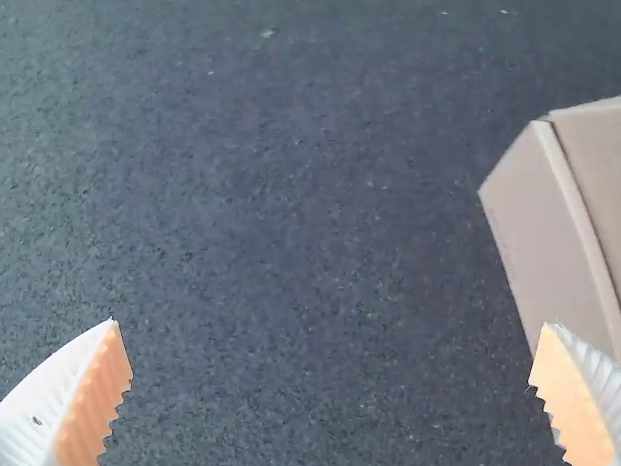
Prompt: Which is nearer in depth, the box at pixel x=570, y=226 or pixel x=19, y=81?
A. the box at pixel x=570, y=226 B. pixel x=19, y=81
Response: A

